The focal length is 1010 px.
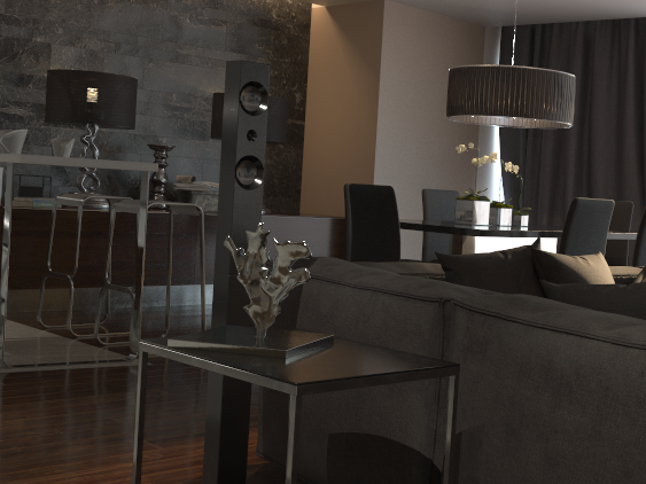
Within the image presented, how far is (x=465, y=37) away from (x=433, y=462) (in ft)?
22.7

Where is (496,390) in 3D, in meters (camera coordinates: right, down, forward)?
(0.40, 0.34, 2.31)

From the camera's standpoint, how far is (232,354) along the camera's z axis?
2.29 m

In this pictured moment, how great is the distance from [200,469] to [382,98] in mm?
5366

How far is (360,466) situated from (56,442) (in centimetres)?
136

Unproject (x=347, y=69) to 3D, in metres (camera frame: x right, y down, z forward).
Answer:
(0.21, -1.47, 8.65)

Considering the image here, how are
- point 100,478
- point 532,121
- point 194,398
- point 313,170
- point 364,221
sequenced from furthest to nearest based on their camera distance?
point 313,170, point 532,121, point 364,221, point 194,398, point 100,478

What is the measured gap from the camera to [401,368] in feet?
7.16

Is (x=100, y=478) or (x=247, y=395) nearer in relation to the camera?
(x=247, y=395)

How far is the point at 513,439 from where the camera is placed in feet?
7.32

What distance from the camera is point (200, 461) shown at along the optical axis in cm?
352

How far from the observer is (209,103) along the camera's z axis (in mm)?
8495

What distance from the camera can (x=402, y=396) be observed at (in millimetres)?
2678

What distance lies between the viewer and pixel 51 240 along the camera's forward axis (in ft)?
20.7

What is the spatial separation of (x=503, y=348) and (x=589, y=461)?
1.29 ft

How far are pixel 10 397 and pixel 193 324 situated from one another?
93.5 inches

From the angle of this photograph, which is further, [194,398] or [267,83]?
[194,398]

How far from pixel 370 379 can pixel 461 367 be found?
423 mm

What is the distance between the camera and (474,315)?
96.6 inches

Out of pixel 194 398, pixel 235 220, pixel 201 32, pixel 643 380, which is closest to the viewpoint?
pixel 643 380

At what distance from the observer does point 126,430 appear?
3.93 metres

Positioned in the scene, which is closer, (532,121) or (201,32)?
(532,121)

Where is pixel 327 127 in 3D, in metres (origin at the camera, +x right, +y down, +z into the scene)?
(0.05, -0.99, 8.84)
